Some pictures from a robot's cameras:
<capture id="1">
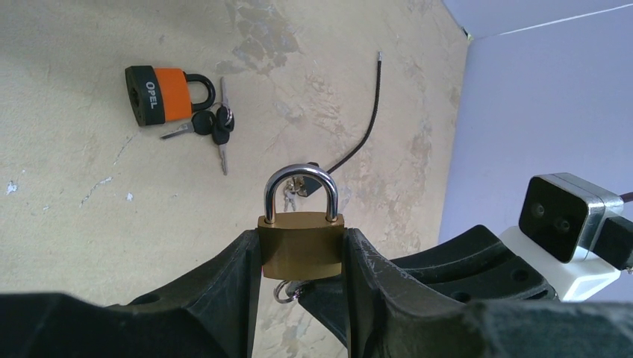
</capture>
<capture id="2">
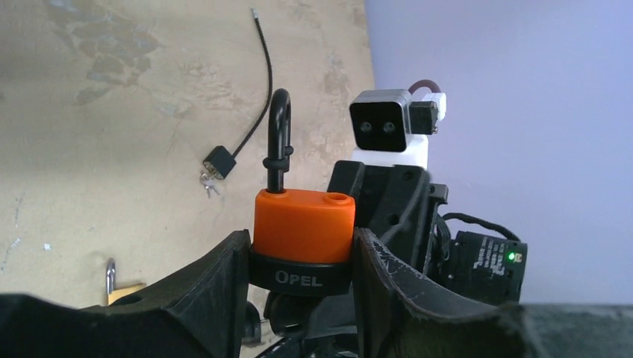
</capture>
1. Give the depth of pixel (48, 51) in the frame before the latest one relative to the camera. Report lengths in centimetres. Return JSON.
{"answer_cm": 22.1}
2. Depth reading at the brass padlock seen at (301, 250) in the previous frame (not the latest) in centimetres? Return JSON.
{"answer_cm": 13.6}
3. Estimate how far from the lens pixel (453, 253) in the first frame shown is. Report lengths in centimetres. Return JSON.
{"answer_cm": 18.7}
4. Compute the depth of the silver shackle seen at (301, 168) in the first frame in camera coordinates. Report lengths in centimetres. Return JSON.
{"answer_cm": 12.3}
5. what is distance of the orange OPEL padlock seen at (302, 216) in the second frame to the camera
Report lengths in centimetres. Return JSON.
{"answer_cm": 12.8}
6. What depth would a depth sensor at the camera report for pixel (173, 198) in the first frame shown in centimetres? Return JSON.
{"answer_cm": 29.0}
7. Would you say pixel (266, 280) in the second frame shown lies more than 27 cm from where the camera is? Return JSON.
{"answer": false}
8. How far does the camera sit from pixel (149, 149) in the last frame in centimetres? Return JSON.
{"answer_cm": 36.4}
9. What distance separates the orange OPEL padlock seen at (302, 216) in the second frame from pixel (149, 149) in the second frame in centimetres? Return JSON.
{"answer_cm": 30.7}
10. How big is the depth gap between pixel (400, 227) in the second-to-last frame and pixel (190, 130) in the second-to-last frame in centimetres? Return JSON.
{"answer_cm": 29.4}
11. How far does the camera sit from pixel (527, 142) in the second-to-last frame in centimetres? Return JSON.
{"answer_cm": 65.8}
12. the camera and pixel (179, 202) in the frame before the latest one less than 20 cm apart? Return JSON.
{"answer": false}
